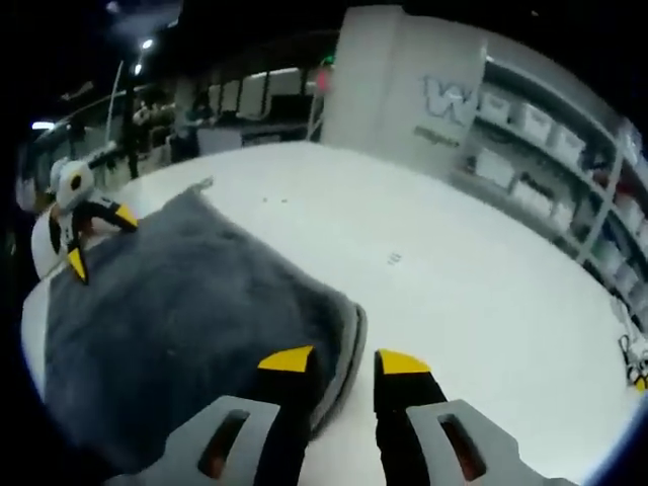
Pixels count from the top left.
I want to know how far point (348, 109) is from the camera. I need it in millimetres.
Somewhere near 2126 millimetres.

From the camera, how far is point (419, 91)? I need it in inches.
Maybe 69.8 inches.

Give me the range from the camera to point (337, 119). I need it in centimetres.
Point (337, 119) sits about 224.6 centimetres away.

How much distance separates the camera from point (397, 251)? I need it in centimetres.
27.9 centimetres from the camera.

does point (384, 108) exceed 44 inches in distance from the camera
Yes

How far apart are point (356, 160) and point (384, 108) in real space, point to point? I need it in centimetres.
Estimated: 187.0 centimetres.

